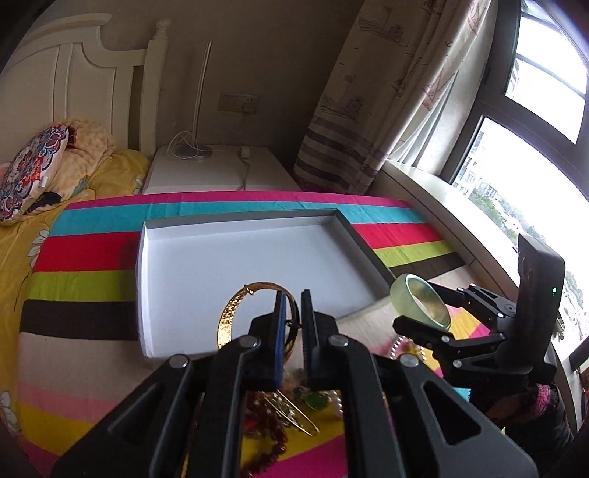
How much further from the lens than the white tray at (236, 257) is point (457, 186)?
54.3 centimetres.

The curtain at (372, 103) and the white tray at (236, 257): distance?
72.3 centimetres.

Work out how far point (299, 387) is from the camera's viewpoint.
16.6 centimetres.

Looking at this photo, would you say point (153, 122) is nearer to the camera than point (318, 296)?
No.

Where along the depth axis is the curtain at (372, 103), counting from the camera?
65.4 centimetres.

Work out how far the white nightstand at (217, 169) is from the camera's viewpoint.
73.2 centimetres.

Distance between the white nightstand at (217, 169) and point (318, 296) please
63.7 centimetres.

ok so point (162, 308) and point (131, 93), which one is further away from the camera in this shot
Point (131, 93).

